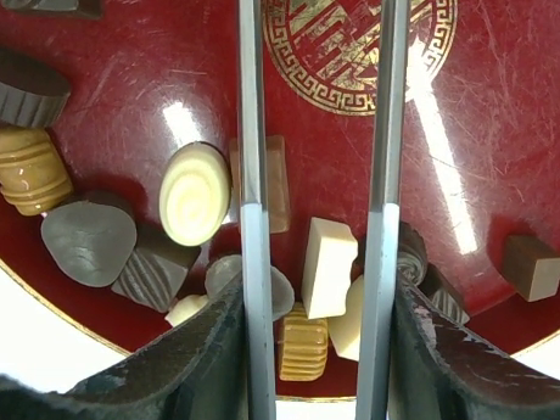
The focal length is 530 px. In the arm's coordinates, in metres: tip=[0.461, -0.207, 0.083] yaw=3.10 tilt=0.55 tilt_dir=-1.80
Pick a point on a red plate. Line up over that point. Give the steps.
Red plate: at (553, 0)
Where the gripper would land: (303, 201)
Gap right in the image ~ 0.093 m
Gap up in the image ~ 0.074 m
Image right, in the arm's axes = (cos(yaw), sin(yaw)) = (cos(3.10), sin(3.10)) = (-0.999, 0.042)
Image up, in the arm's axes = (-sin(yaw), cos(yaw)) = (-0.042, -0.999)
Move = gap right * image right + gap up * image up = 0.093 * (-0.999, 0.042) + 0.074 * (-0.042, -0.999) = (-0.096, -0.070) m
Goal = tip + move = (0.461, -0.207) + (-0.096, -0.070) = (0.365, -0.277) m
Length of the move = sqrt((-0.096)**2 + (-0.070)**2) = 0.119 m
Lined up to begin with (within 0.02 m)? 0.119 >= 0.02, so no
